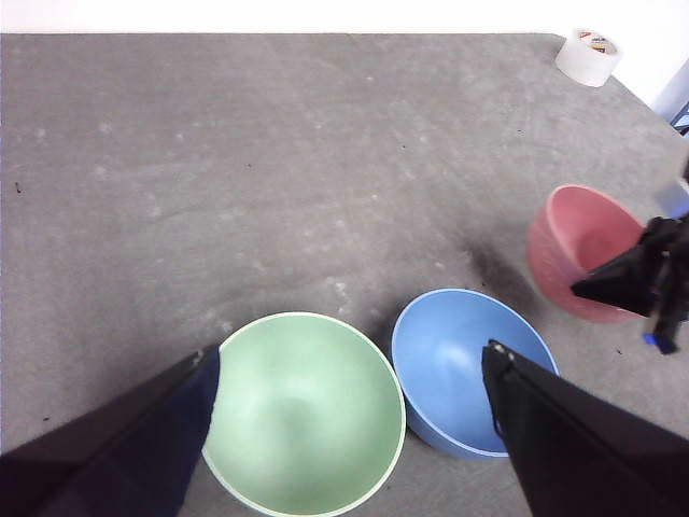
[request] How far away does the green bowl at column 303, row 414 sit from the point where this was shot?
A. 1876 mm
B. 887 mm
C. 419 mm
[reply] C
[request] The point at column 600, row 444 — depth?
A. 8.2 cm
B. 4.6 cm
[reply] A
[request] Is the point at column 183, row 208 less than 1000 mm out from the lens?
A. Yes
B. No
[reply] A
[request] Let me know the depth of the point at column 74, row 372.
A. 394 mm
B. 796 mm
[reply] A
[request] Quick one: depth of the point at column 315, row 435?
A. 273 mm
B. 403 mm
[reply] B
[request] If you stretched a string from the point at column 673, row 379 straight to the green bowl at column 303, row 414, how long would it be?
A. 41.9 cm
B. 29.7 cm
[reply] A
